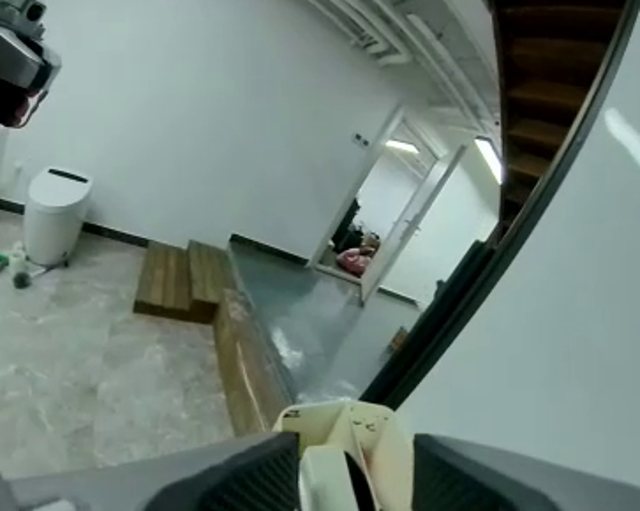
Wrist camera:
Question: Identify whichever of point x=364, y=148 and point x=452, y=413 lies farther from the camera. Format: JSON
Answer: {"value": "point x=364, y=148"}

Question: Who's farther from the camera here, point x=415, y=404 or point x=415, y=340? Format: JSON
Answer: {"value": "point x=415, y=340"}

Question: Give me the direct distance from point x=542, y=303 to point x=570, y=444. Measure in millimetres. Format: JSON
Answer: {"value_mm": 86}

